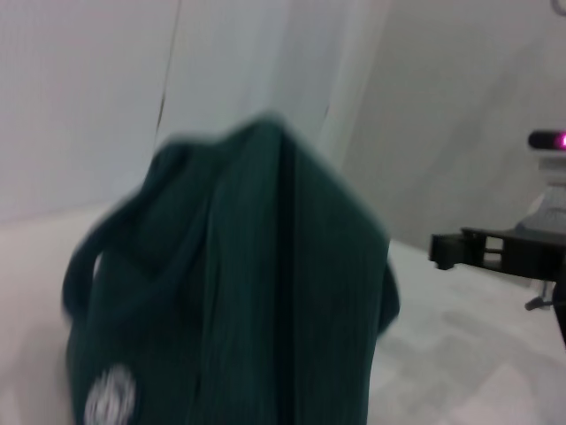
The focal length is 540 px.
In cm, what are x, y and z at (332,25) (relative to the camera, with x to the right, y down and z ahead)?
(11.5, -40.2, 114.8)

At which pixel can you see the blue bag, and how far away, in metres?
(240, 293), 0.277 metres

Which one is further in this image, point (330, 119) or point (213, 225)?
point (330, 119)

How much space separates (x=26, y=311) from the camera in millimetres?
422

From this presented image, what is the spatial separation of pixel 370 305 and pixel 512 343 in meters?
0.39

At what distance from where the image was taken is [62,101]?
1.807ft

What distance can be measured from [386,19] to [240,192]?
4.502ft

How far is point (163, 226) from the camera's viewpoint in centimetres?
30.3

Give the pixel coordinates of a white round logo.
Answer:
(110, 395)

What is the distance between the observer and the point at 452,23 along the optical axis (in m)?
1.48

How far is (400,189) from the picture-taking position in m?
1.58

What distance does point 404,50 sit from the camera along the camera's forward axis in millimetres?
1511

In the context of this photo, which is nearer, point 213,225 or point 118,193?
point 213,225

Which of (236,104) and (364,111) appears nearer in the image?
(236,104)

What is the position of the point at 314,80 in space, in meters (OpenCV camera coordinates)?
(0.079, -0.291, 1.164)

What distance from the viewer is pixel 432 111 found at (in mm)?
1526

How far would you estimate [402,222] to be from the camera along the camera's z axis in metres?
1.60

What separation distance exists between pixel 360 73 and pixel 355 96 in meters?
0.07

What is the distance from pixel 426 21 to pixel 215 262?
1.41m
